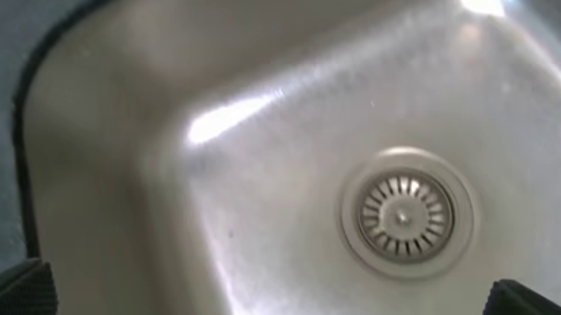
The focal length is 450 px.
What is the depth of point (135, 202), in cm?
38.6
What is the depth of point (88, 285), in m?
0.27
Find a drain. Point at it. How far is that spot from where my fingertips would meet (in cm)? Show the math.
Where the fingertips would meet: at (269, 296), depth ≈ 9.7 cm
Drain: at (408, 215), depth ≈ 37.8 cm
Forward = object depth − fingertip depth = 37.8 − 9.7 = 28.1 cm
Right of the fingertips ≈ 11.9 cm
Down from the fingertips ≈ 3.0 cm
Distance = √(forward² + right² + down²) = √(28.1² + 11.9² + 3.0²) = 30.7 cm
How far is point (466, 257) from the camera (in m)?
0.35
